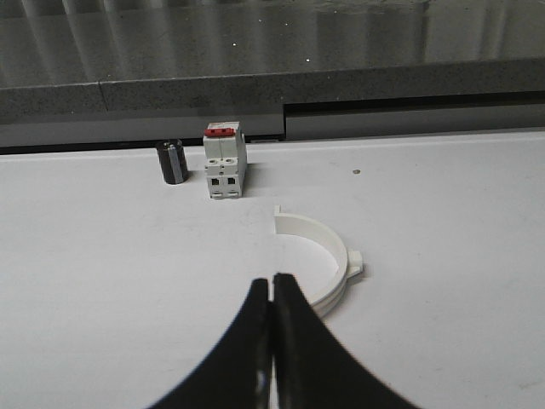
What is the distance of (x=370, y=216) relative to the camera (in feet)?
1.37

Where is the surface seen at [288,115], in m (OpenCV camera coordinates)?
(0.025, -0.106, 0.562)

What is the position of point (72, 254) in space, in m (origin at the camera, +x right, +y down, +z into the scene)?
(-0.188, 0.057, 0.404)

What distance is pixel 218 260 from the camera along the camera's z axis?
1.241ft

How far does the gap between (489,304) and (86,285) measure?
324mm

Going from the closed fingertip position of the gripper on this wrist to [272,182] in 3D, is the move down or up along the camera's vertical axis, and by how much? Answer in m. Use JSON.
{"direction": "up", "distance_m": 0.046}

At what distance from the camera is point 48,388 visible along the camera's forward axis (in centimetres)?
28.3

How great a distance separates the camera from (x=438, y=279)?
0.34 metres

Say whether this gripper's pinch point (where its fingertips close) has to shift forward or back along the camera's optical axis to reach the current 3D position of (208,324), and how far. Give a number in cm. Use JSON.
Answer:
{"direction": "forward", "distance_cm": 20.2}

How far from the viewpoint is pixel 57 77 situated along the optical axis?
559mm

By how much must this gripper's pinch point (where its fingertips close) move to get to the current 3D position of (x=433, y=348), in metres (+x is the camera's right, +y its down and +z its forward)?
(0.107, 0.072, 0.168)

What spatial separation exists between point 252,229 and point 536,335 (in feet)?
0.79

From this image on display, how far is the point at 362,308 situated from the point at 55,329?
0.773ft

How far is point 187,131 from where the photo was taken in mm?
576

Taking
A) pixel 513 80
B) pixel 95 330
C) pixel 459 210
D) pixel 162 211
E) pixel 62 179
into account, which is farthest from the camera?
pixel 62 179

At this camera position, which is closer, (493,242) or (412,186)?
(493,242)

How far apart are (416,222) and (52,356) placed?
325mm

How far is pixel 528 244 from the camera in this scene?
1.190 feet

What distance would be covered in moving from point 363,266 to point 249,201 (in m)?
0.15

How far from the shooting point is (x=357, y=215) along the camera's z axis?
1.372 ft

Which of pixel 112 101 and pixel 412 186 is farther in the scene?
pixel 112 101

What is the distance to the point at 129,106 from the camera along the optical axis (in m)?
0.54

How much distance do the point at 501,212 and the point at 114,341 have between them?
0.36 m

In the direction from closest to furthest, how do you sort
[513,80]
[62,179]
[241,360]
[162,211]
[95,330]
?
1. [241,360]
2. [95,330]
3. [162,211]
4. [513,80]
5. [62,179]

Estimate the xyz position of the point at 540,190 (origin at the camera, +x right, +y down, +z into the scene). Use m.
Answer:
(0.275, -0.004, 0.430)

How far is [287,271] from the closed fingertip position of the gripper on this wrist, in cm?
24.5

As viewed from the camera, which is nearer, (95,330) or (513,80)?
(95,330)
